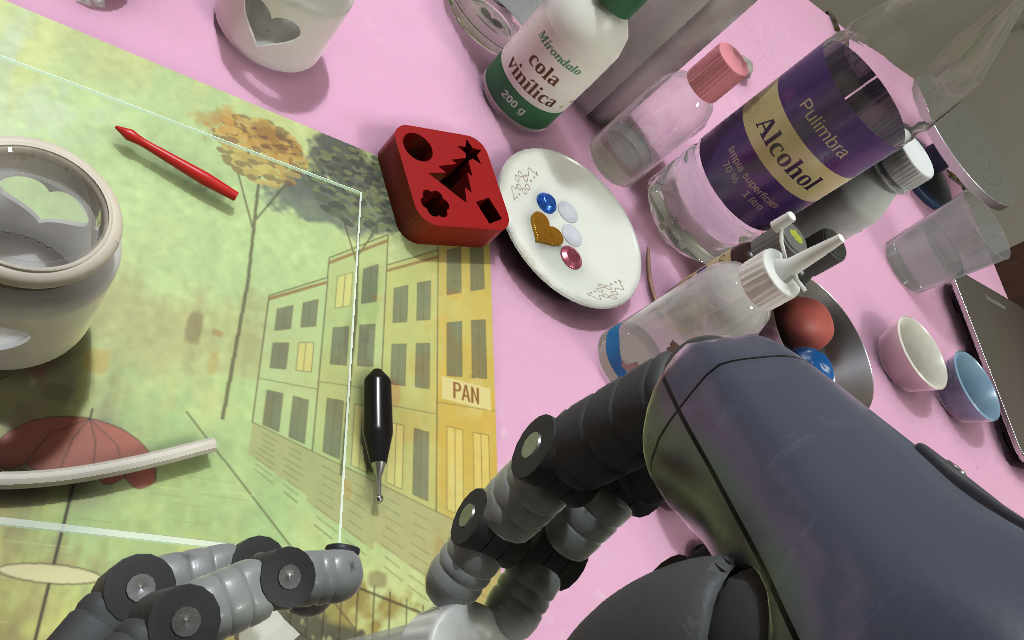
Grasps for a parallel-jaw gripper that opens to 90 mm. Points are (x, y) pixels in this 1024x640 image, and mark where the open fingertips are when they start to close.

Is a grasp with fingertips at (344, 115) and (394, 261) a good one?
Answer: No

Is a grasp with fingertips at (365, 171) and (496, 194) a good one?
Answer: Yes

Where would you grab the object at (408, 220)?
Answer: [[387, 129], [469, 260]]

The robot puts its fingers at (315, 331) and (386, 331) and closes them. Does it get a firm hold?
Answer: No

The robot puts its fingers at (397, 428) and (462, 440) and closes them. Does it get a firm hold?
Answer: No

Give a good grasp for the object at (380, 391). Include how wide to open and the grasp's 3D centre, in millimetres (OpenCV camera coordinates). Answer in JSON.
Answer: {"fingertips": [[335, 430], [407, 441]], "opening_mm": 34, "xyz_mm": [-60, 50, 341]}

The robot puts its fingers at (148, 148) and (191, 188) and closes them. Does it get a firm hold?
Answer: No

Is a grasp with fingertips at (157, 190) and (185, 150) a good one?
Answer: Yes

